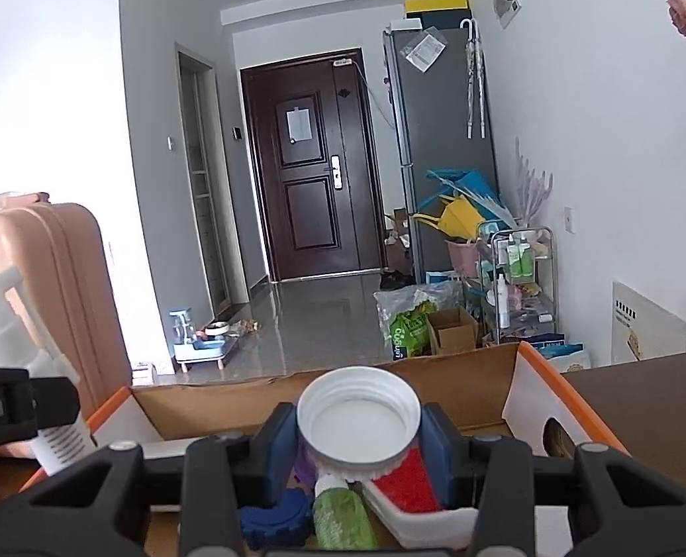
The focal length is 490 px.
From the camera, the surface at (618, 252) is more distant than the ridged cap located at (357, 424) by 107.3 centimeters.
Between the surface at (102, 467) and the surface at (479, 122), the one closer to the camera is the surface at (102, 467).
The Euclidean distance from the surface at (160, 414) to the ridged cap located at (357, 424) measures 29.5 centimeters.
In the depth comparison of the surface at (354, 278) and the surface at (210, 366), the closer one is the surface at (210, 366).
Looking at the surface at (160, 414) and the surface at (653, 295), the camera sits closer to the surface at (160, 414).
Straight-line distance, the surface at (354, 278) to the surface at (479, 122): 211.7 centimeters.
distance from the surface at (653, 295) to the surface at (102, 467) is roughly 123.4 centimeters
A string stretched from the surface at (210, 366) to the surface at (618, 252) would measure 228.8 centimeters.
